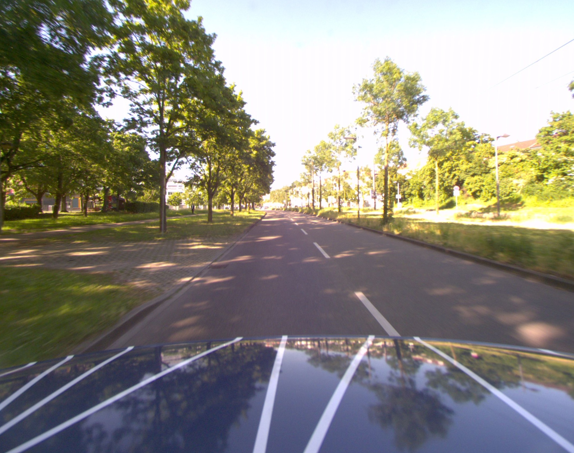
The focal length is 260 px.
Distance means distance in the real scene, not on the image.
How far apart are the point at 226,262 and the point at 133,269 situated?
2508mm

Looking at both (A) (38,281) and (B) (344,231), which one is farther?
(B) (344,231)

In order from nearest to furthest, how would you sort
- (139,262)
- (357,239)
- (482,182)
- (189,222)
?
(139,262) → (357,239) → (189,222) → (482,182)

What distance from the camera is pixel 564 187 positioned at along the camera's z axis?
24.8 metres

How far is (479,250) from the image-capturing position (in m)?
6.70

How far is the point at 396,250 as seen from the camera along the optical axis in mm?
8794

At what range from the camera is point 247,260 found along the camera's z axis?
8.21m

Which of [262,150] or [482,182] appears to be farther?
[482,182]

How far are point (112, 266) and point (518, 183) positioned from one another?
39827 mm

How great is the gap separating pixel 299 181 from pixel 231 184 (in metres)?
26.0

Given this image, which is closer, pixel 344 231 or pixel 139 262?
pixel 139 262

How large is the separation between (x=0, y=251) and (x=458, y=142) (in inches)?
1141

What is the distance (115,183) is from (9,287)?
26.0m

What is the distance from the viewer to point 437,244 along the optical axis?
8694 mm

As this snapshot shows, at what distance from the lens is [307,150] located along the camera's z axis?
111 ft

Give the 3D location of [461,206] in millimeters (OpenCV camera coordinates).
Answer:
(25560, -3066, 37757)

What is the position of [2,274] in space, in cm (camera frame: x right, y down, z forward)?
(-646, 109, 588)

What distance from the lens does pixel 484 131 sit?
38579 millimetres

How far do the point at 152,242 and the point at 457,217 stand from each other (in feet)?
73.4

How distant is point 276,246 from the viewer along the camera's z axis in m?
10.5

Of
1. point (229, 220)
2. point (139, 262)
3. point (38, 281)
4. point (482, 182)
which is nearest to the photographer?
point (38, 281)

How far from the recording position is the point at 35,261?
759 centimetres

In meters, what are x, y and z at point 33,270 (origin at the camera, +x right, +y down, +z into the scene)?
(-6.68, 1.15, 6.82)
